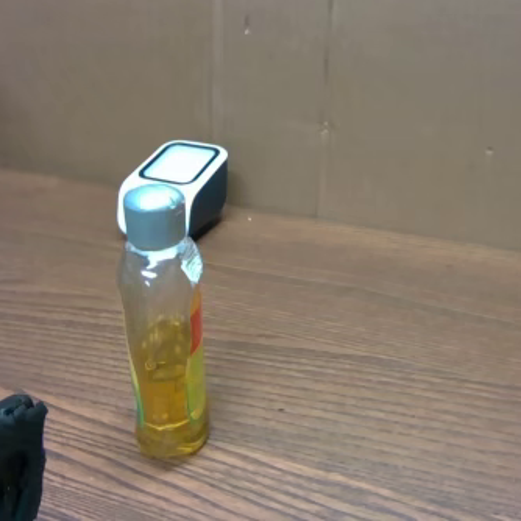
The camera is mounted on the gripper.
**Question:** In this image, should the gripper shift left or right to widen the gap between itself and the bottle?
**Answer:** Right

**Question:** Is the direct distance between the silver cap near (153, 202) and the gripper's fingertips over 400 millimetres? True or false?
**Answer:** False

